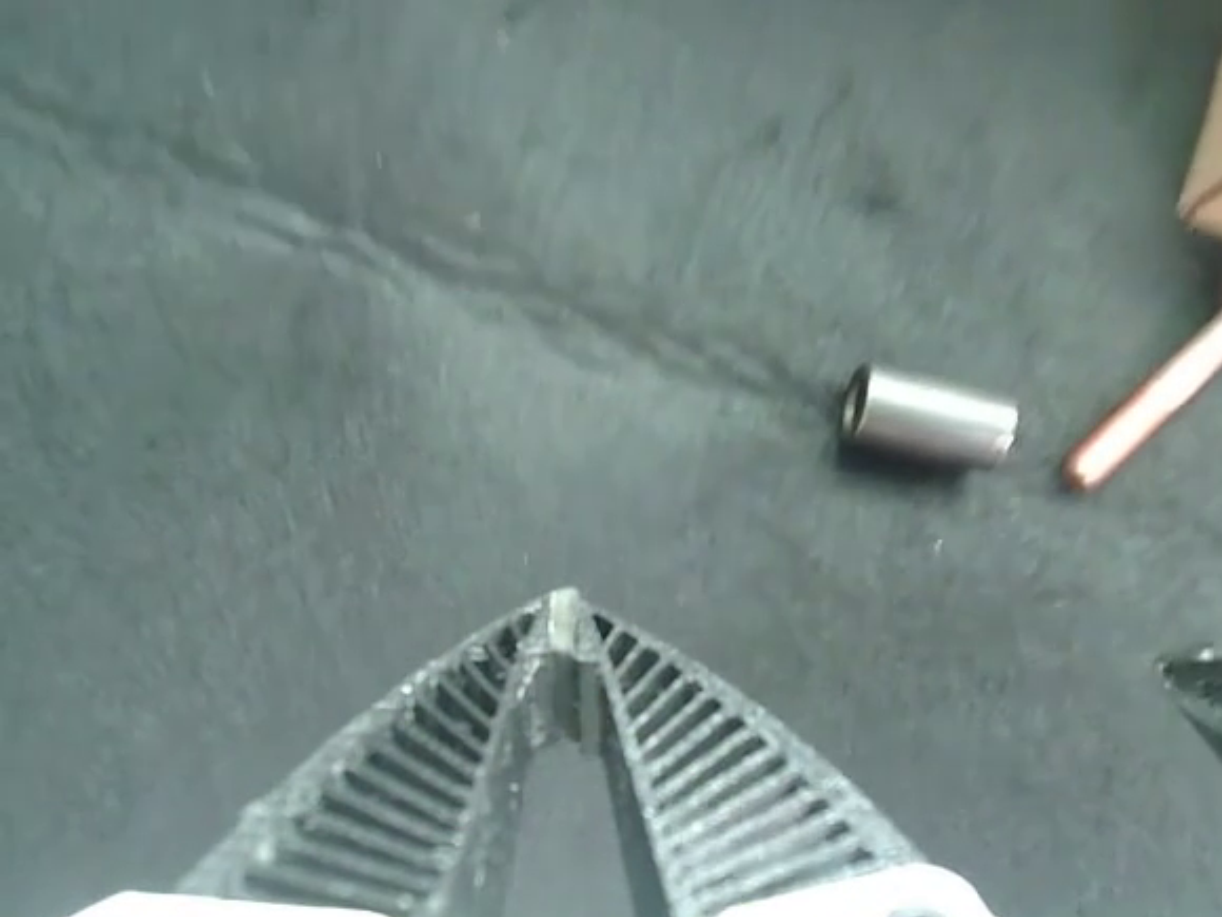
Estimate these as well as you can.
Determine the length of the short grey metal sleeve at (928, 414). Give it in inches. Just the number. 1.4
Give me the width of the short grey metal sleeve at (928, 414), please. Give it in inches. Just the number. 0.7
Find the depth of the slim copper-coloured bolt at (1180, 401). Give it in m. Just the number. 0.211
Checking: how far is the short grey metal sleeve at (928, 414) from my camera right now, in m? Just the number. 0.200
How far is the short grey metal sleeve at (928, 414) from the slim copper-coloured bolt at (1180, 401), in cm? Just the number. 5.9
